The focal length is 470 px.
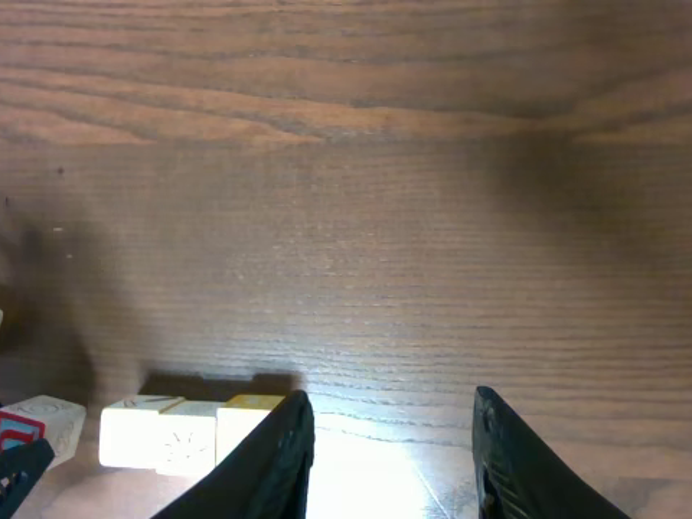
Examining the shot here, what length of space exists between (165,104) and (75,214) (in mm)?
85

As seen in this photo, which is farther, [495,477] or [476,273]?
[476,273]

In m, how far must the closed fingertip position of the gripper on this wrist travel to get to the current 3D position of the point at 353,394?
0.170

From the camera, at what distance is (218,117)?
0.280 metres

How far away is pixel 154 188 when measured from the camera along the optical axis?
11.19 inches

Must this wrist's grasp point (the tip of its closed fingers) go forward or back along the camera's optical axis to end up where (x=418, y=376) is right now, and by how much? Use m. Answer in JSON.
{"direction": "forward", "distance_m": 0.160}

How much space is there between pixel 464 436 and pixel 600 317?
3.83 inches

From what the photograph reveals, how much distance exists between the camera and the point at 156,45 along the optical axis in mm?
289

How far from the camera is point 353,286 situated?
26.3 centimetres

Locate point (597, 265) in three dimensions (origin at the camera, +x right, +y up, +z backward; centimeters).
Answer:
(13.6, -0.4, -24.3)

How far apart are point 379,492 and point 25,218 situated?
0.866 ft

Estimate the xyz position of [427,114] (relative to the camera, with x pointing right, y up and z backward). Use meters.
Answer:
(0.046, 0.082, -0.261)

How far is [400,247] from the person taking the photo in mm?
260

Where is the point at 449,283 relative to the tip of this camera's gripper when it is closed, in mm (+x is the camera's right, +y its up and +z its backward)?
(50, 21, -160)

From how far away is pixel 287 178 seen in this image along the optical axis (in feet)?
0.893

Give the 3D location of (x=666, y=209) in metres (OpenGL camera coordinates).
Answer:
(0.174, 0.027, -0.238)

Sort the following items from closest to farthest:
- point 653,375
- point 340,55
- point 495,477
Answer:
1. point 495,477
2. point 653,375
3. point 340,55

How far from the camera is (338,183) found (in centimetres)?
26.7

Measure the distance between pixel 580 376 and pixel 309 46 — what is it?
24.0 cm

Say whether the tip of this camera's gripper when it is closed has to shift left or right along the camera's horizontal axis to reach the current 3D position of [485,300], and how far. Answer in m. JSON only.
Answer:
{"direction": "right", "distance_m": 0.069}

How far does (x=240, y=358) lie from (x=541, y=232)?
0.182 metres

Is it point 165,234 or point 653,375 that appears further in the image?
point 165,234

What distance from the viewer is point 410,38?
0.265m

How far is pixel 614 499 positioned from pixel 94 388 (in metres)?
0.297

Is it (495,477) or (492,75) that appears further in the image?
(492,75)

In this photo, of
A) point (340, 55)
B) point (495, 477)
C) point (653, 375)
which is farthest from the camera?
point (340, 55)

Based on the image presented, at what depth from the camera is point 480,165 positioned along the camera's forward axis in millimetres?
255
